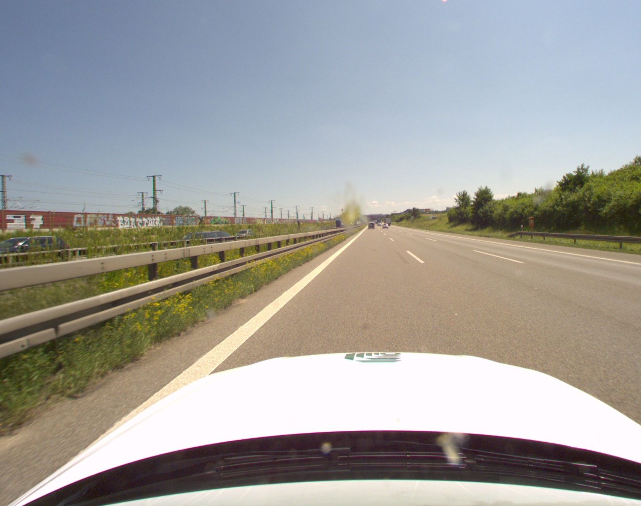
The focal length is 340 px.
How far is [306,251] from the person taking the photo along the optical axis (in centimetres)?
1457

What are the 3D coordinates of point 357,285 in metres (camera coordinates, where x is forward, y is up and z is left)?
(8.57, -0.78, -0.95)

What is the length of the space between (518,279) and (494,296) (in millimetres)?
2403

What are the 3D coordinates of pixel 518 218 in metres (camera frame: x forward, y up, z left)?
(44.67, 4.71, -27.94)

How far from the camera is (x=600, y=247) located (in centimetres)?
1699

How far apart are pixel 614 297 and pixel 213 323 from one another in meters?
7.48

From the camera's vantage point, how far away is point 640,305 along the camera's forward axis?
5.49 m

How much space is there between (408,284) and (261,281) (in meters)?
3.59

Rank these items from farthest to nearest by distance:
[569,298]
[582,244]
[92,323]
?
[582,244] > [569,298] > [92,323]

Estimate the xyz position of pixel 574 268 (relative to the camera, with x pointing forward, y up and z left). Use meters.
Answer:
(10.17, -0.52, -8.22)

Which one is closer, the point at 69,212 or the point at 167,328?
the point at 167,328

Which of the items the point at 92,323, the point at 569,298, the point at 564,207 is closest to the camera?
the point at 92,323

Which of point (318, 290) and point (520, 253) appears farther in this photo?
point (520, 253)

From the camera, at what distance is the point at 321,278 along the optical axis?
32.6ft

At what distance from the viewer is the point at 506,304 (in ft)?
19.7

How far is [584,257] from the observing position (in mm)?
13155

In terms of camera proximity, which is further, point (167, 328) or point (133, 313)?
point (167, 328)

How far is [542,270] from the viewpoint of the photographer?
32.6 ft

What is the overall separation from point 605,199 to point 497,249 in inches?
812

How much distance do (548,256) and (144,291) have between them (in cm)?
1482

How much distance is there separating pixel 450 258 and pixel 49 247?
12.4 m

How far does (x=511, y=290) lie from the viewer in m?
7.21

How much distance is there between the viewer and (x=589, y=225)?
104 feet
